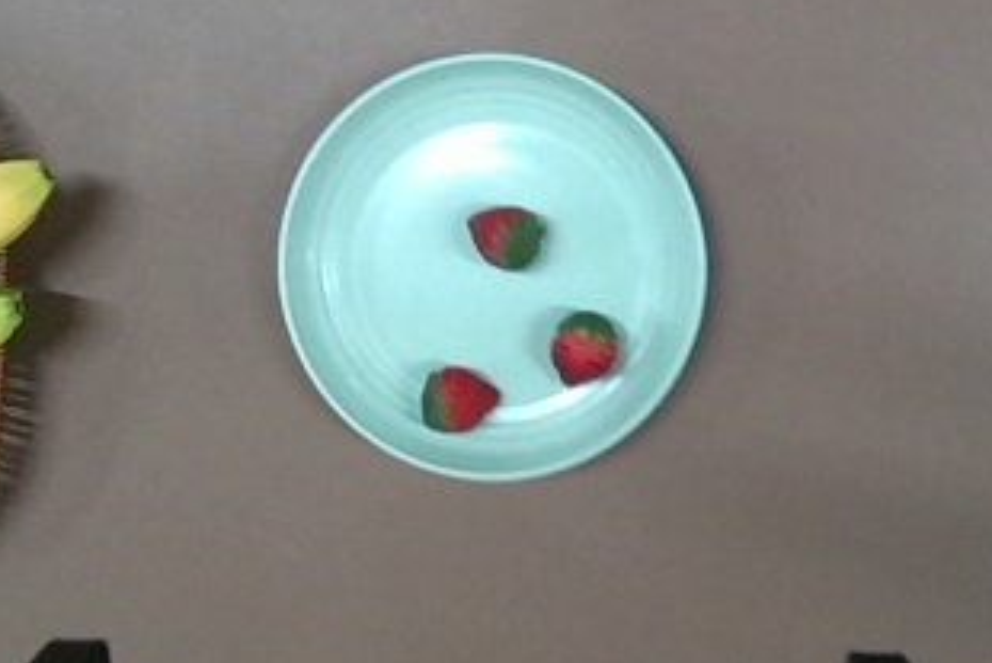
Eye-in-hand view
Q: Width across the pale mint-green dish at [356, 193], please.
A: Roughly 20 cm
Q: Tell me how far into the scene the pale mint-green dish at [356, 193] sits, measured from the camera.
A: Roughly 59 cm
